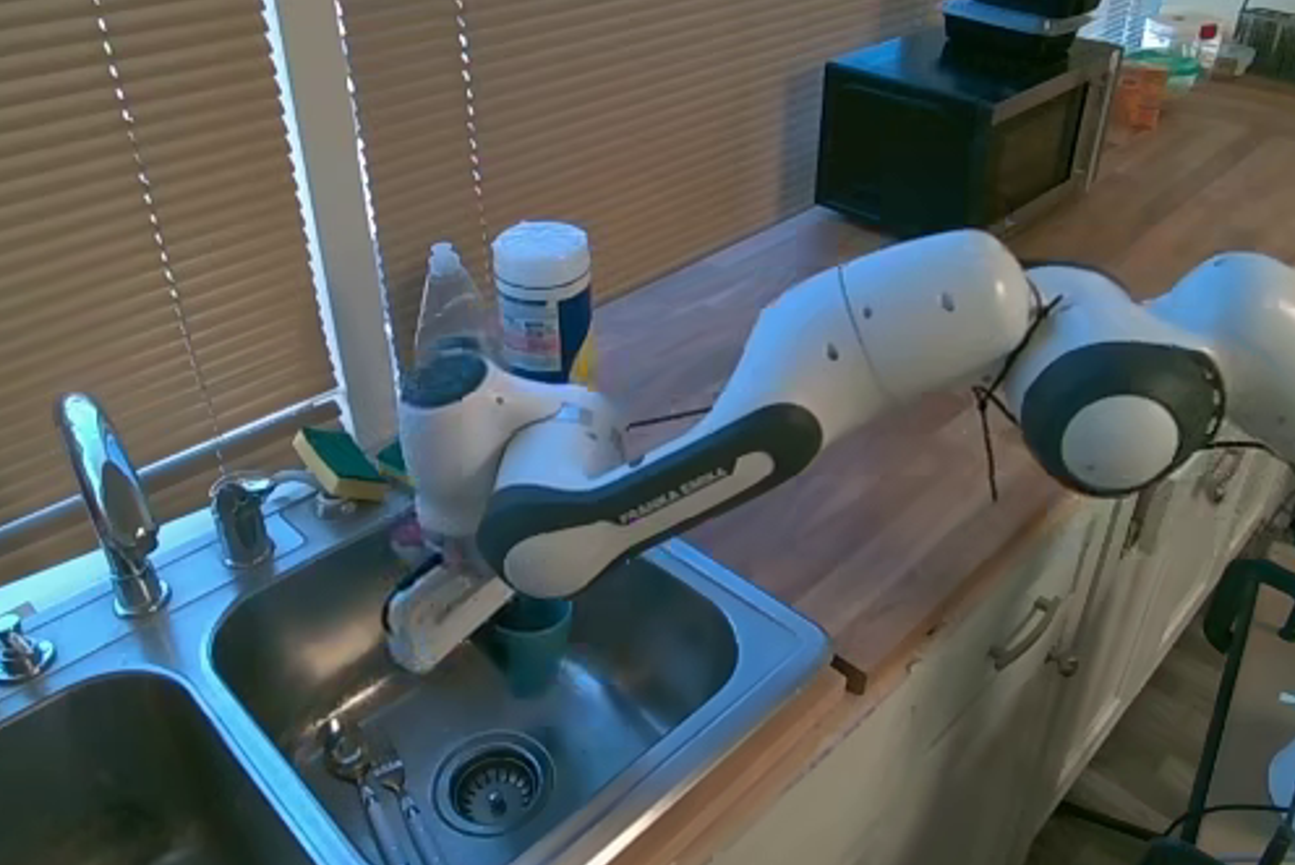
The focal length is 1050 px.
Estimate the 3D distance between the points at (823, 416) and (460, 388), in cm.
27.0
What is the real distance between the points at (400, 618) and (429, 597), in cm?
2.8
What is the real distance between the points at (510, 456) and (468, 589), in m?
0.178
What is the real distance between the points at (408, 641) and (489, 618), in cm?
10.7
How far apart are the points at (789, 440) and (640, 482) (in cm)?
10.5
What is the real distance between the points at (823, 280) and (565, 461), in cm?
22.6
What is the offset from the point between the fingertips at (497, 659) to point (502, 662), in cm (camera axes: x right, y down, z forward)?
0.7, -0.1, -1.2
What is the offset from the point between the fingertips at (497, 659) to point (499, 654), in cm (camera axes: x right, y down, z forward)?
0.5, -1.1, -2.1
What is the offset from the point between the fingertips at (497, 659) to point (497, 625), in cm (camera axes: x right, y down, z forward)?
0.5, -4.4, -4.2
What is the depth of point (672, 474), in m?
0.712
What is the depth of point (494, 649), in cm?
98.3
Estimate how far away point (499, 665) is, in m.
1.000
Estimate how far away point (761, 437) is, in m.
0.701
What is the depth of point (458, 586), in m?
0.891
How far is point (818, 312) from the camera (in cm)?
71.7
